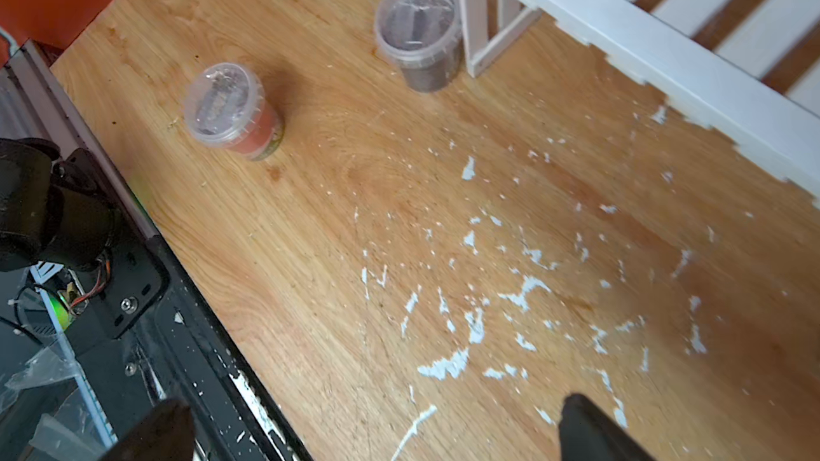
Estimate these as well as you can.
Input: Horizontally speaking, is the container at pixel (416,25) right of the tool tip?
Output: yes
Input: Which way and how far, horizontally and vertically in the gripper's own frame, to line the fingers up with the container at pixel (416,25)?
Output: Go 31 mm to the right and 38 mm up.
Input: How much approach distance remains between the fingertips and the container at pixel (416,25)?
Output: 279 mm or so.
